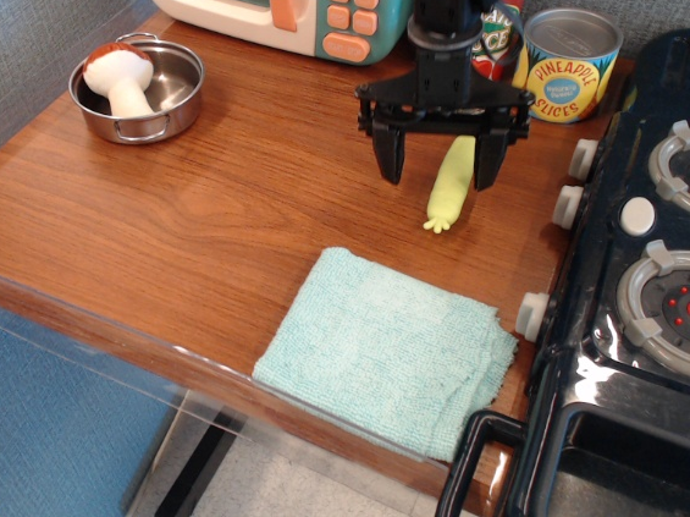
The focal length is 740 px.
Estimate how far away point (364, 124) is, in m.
0.459
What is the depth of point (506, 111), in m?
0.433
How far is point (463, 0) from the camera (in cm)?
37.4
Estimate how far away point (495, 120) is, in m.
0.433
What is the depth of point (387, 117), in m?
0.446
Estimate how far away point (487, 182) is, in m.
0.461
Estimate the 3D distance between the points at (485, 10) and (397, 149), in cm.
11.0
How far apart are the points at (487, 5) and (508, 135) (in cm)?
8.1
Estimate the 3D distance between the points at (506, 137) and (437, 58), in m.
0.065
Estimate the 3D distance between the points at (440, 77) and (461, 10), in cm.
4.5
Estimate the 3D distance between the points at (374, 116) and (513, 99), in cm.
8.1
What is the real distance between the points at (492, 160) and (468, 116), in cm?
3.0
